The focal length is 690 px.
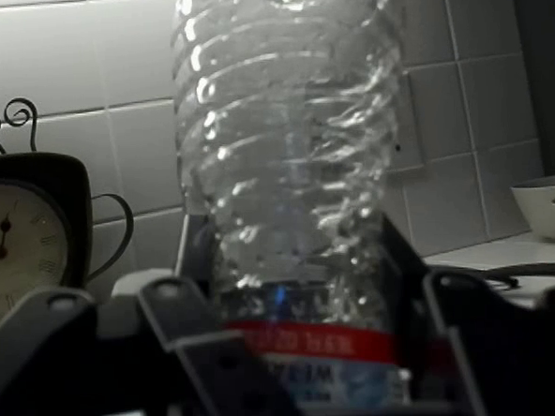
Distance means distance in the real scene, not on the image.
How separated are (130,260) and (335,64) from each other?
58.1 centimetres

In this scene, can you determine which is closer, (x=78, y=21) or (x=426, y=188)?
(x=78, y=21)

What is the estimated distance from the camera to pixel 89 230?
631mm

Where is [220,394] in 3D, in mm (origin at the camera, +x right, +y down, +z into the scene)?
(-8, 25, 92)

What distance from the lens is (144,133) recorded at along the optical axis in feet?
2.346

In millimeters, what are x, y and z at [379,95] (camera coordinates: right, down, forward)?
(21, -24, 150)

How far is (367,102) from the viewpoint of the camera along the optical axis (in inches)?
5.86

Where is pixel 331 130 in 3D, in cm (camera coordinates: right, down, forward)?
(1.1, -1.6, 14.5)

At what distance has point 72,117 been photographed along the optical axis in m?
0.676

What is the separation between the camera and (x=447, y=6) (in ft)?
3.156

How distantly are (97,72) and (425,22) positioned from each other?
46.1cm

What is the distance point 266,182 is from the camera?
5.61 inches

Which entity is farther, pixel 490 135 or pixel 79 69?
pixel 490 135

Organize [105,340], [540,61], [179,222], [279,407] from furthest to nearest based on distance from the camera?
[540,61], [179,222], [105,340], [279,407]

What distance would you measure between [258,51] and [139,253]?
57.9cm

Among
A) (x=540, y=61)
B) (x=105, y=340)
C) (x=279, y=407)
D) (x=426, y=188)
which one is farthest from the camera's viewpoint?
(x=540, y=61)

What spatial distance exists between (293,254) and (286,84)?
3.5cm

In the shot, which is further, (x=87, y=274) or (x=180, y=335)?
(x=87, y=274)

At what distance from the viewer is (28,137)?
64.3 cm

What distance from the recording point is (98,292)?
0.678 m

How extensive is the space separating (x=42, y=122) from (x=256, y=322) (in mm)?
584

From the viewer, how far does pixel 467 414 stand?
0.325 feet

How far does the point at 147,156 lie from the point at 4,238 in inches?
7.28
